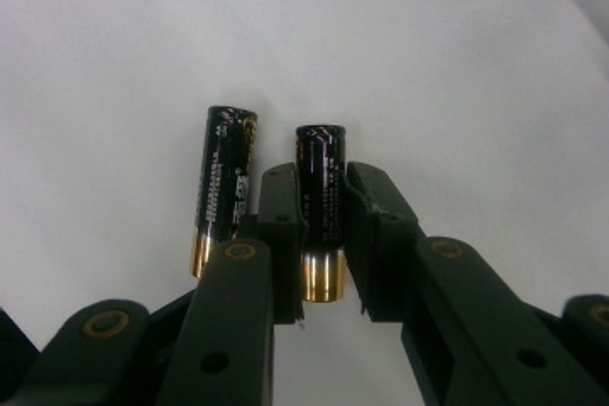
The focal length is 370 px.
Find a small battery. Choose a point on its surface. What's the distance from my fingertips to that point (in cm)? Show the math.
Where the fingertips would meet: pixel (322, 224), depth ≈ 11.2 cm
Small battery: pixel (230, 132), depth ≈ 10.0 cm
Forward = object depth - fingertip depth = 10.0 - 11.2 = -1.2 cm
Right of the fingertips ≈ -2.6 cm
Down from the fingertips ≈ -2.6 cm
Straight-line distance = √(forward² + right² + down²) = √((-1.2)² + (-2.6)² + (-2.6)²) = 3.9 cm
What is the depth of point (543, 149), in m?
0.106
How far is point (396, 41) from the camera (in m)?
0.106
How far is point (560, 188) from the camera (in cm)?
10.7
